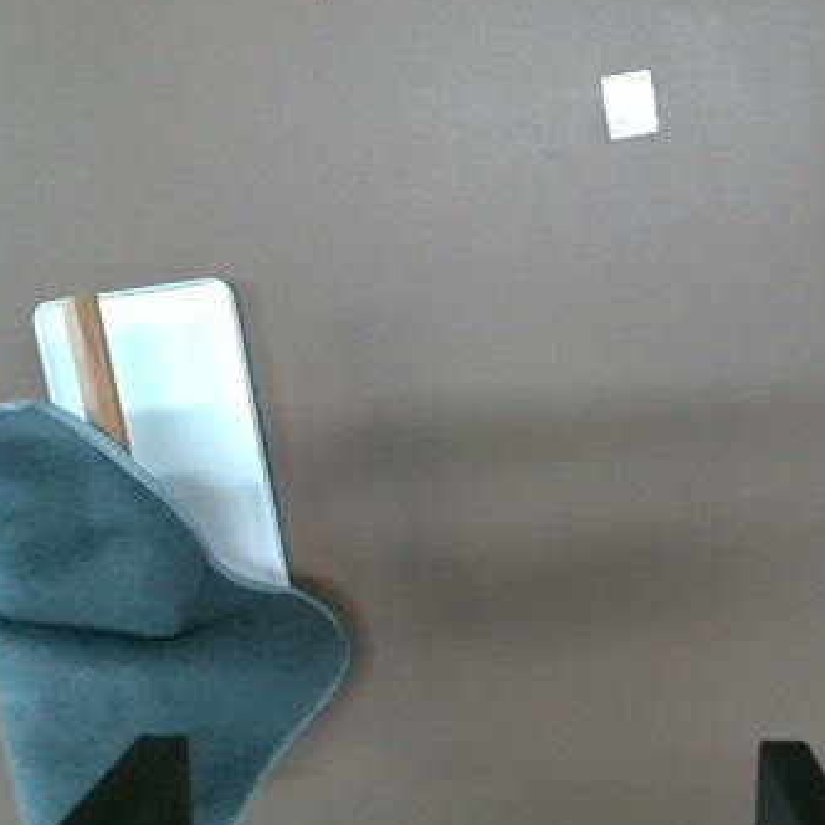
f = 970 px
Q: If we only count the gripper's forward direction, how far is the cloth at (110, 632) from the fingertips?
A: 234 mm
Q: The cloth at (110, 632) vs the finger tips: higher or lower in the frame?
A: higher
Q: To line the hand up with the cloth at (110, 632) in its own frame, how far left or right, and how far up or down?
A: left 170 mm / down 59 mm
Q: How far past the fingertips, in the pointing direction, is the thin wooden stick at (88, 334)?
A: 241 mm
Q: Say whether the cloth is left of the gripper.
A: yep
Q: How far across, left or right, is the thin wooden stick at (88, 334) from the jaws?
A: left 178 mm
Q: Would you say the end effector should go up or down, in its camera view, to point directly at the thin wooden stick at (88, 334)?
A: up
